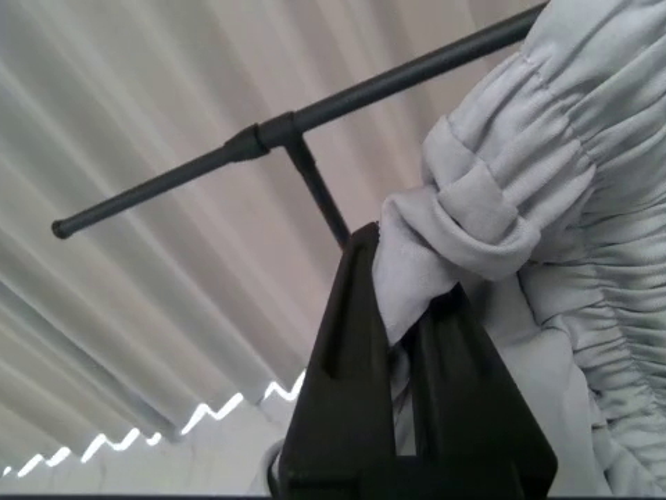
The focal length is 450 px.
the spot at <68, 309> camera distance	150.8 cm
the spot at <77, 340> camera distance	156.6 cm
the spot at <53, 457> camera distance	203.0 cm
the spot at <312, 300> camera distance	150.1 cm
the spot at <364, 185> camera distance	125.7 cm
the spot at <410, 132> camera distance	115.7 cm
